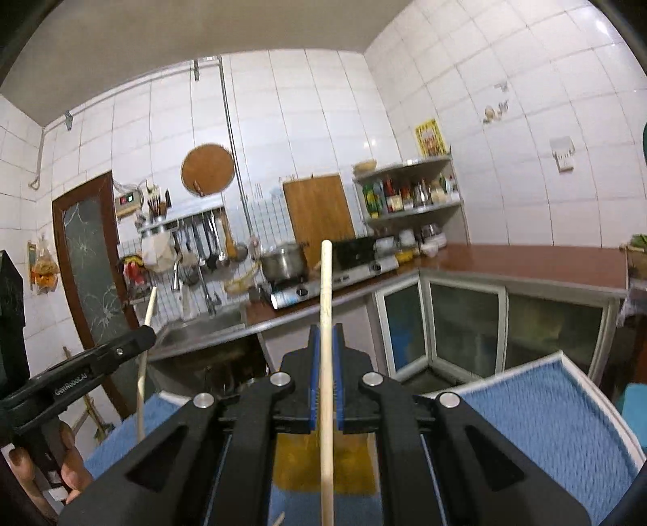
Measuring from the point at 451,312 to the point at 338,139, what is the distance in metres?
1.454

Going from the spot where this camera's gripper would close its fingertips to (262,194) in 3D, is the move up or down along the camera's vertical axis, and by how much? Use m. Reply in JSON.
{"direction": "up", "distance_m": 0.512}

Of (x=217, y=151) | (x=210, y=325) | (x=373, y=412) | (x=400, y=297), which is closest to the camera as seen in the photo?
(x=373, y=412)

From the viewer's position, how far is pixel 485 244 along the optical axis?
1.425m

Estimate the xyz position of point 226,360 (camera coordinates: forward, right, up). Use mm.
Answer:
(1065, -465, -451)

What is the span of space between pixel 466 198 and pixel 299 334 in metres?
1.386

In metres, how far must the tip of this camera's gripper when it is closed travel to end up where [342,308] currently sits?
1.126

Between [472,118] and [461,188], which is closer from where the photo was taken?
[472,118]

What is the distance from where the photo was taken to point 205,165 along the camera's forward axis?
1.399m

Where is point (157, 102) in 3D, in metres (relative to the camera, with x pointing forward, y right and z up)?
(1.228, -1.226, 1.204)

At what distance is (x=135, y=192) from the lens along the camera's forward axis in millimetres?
1228

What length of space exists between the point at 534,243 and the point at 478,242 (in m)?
0.446

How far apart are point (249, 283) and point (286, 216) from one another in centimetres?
50.4

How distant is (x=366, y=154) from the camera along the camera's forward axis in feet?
6.015

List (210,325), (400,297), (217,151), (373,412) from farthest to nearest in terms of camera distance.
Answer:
(217,151) > (400,297) > (210,325) > (373,412)

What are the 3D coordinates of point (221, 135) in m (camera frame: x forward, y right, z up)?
(1.435, -0.703, 0.893)

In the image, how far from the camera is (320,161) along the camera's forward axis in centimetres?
170.1

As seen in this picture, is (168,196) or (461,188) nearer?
(168,196)

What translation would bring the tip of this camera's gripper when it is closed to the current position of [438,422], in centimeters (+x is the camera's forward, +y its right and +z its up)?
(-7.0, 3.4, -1.2)

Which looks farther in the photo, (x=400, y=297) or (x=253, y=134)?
(x=253, y=134)

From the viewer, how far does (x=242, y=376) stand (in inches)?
51.14

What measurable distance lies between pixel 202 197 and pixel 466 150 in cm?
175.3

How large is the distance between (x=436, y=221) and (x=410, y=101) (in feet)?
3.282

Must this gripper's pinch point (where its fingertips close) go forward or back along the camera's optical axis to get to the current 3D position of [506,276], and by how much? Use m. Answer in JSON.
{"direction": "forward", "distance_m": 0.674}

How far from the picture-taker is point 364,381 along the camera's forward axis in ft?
0.255

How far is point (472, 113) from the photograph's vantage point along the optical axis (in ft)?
3.789

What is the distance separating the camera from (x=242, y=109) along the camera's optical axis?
4.827 ft
